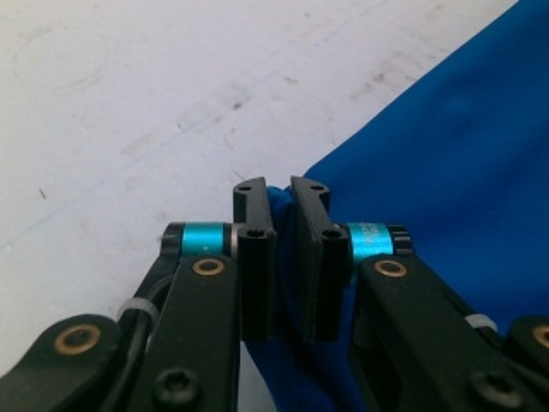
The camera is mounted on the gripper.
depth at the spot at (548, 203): 5.5 inches
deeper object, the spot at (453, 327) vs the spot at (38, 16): the spot at (38, 16)
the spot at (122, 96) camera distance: 7.0 inches
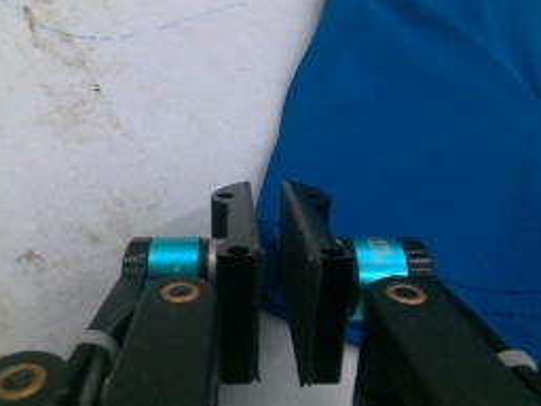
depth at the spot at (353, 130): 5.7 inches
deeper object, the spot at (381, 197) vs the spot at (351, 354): the spot at (381, 197)
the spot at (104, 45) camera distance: 5.4 inches
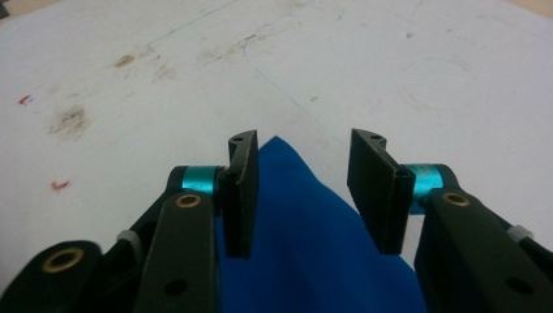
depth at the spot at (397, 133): 7.0 inches
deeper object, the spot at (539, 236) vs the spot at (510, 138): the spot at (510, 138)
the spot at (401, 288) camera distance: 5.1 inches
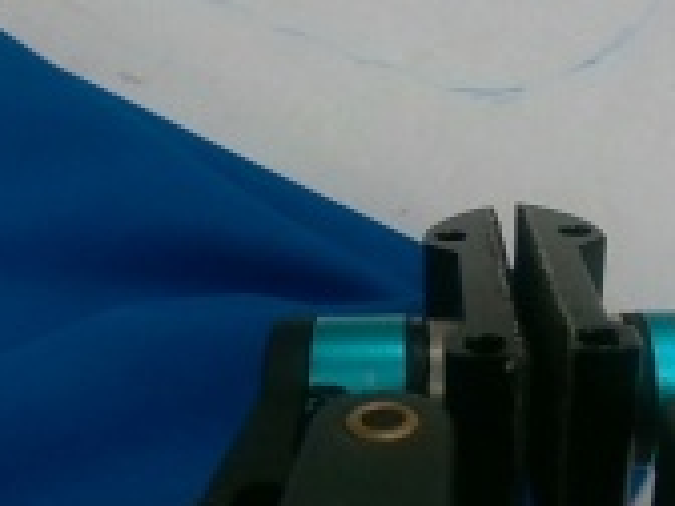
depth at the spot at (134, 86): 7.3 inches
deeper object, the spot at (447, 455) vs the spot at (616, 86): the spot at (616, 86)
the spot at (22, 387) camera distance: 5.3 inches
